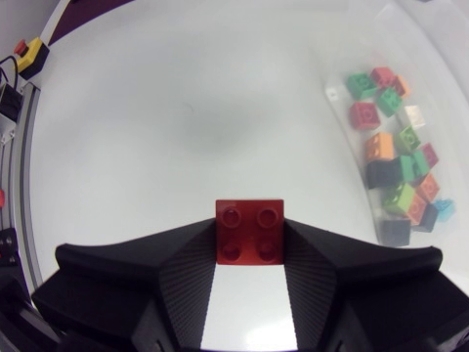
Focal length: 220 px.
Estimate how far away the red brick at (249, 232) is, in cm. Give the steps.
Real size ~ 2.9 cm
Opposite edges: (249, 199), (249, 265)
Apparent size = 265 - 199 = 66 px
Distance from the camera = focal length * real size / apparent size = 220 * 2.9 / 66 = 9.7 cm
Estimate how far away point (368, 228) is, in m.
0.233
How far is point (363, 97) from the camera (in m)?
0.276
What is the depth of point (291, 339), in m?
0.196
